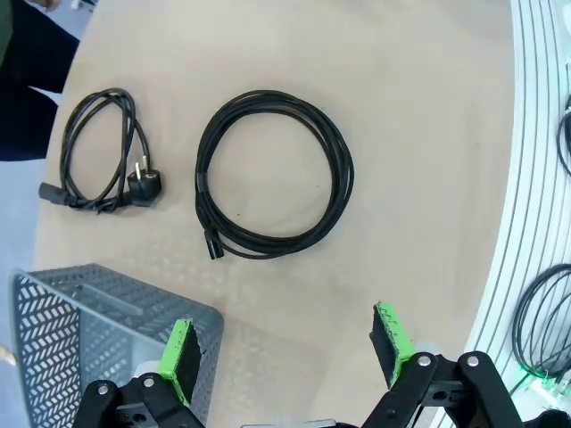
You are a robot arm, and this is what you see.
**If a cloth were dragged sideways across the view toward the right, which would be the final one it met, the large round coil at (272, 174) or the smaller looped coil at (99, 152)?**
the large round coil

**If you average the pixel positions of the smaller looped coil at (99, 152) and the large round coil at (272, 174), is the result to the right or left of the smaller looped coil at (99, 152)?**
right

